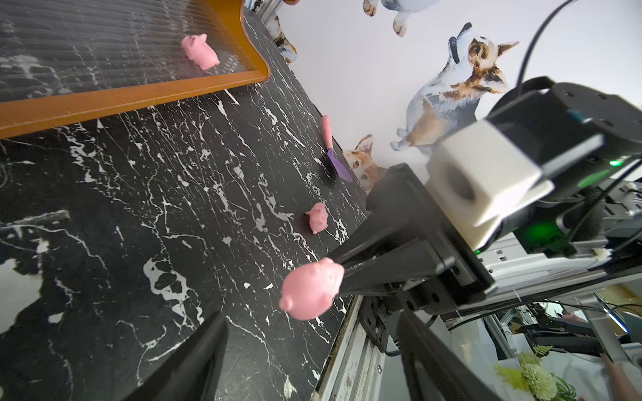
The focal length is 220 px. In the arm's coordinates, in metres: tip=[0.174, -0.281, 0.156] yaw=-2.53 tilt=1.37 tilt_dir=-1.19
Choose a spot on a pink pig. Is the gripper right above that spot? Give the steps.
Pink pig: at (313, 283)
Spot straight below the gripper: (166, 373)
Offset right in the image ≈ 0.005 m
Offset up in the image ≈ 0.020 m
Image right, in the arm's axes = (cos(yaw), sin(yaw)) = (cos(-2.53), sin(-2.53)) = (-0.819, -0.574)
Image up, in the arm's axes = (-sin(yaw), cos(yaw)) = (0.574, -0.819)
Move = offset right · image right + offset up · image up = 0.005 · (-0.819, -0.574) + 0.020 · (0.574, -0.819) = (0.007, -0.019) m
Goal = tip + move = (0.174, -0.281) + (0.007, -0.019) = (0.181, -0.300) m
Length of the move = √(0.007² + (-0.019)²) = 0.02025 m
Lined up (within 0.02 m)? 0.02025 ≥ 0.02, so no
